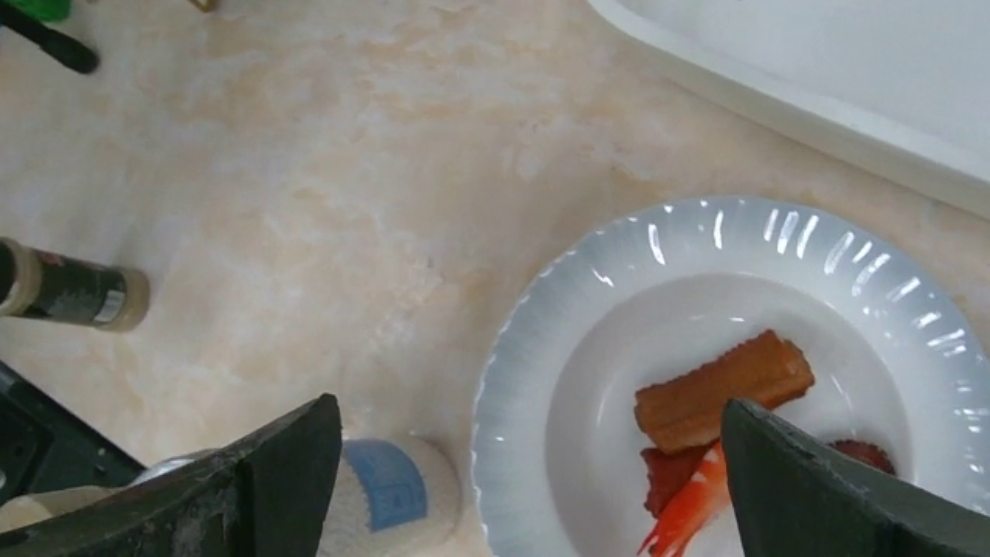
Distance from the fingertips to the plate located at 820,245: 18 centimeters.
The Euclidean distance from the gripper fingertips to the red shrimp located at 688,509 is 14 centimeters.
